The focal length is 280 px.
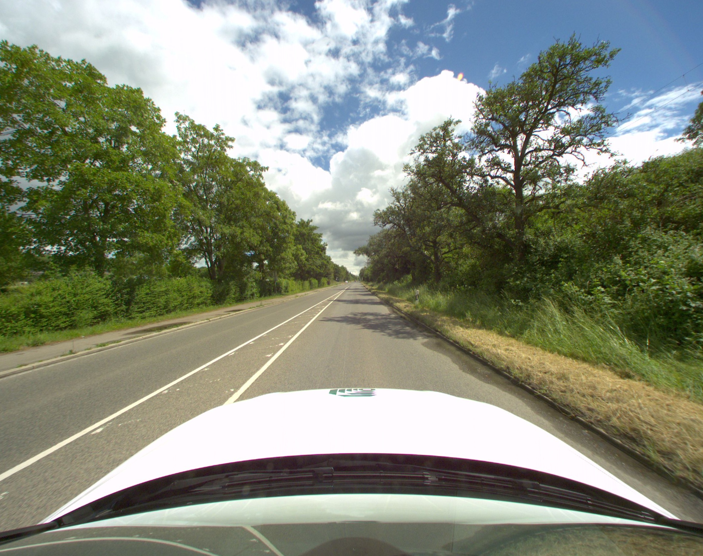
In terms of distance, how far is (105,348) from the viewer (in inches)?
302

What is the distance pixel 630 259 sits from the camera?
7.24m

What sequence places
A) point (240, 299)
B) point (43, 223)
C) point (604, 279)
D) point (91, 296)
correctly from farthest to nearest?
point (240, 299) → point (43, 223) → point (91, 296) → point (604, 279)

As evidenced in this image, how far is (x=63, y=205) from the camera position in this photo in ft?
36.0

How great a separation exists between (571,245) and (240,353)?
36.1 ft

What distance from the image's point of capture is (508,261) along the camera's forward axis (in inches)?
485

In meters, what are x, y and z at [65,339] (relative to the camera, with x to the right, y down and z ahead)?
(-9.03, 1.91, 8.87)

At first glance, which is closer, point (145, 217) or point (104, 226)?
point (104, 226)

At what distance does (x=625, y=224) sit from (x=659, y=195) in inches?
134

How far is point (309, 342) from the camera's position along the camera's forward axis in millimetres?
7210

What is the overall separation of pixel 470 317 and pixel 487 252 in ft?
16.2

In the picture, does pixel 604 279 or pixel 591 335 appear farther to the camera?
pixel 604 279

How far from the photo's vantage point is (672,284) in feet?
17.6

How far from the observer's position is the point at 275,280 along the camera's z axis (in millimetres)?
35080

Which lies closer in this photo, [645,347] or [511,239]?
[645,347]

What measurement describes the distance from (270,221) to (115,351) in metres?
20.8

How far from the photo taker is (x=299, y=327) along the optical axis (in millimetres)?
9768

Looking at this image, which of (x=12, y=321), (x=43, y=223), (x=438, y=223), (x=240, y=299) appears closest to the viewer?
(x=12, y=321)

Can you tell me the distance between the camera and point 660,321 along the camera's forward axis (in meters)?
5.44

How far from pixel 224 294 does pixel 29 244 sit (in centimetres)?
1161

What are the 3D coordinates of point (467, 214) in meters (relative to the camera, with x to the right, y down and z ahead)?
(4.92, -2.67, 12.23)

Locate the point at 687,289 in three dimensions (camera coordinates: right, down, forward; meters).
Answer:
(6.24, 0.21, 5.36)

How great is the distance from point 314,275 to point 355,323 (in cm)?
6520
